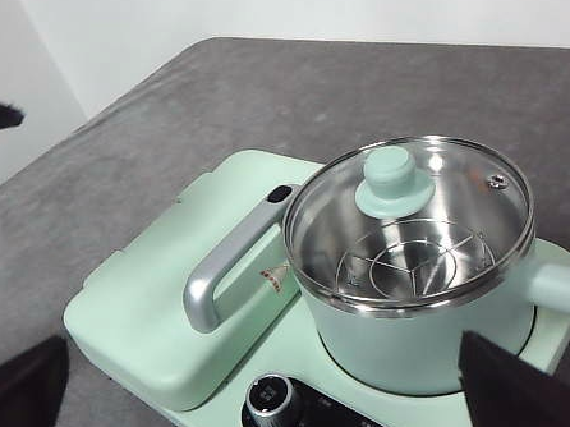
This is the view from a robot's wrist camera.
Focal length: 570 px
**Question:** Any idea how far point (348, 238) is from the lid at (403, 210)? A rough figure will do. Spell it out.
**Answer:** Six centimetres

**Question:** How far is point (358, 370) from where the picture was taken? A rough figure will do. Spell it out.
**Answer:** Thirty-eight centimetres

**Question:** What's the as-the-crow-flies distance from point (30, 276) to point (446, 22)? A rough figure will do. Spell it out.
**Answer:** Sixty-four centimetres

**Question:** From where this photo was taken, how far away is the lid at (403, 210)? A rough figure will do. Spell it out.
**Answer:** Thirty-five centimetres

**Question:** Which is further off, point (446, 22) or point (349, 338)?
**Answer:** Point (446, 22)

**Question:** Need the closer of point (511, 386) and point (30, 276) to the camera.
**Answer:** Point (511, 386)

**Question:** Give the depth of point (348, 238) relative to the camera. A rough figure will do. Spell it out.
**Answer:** Forty centimetres

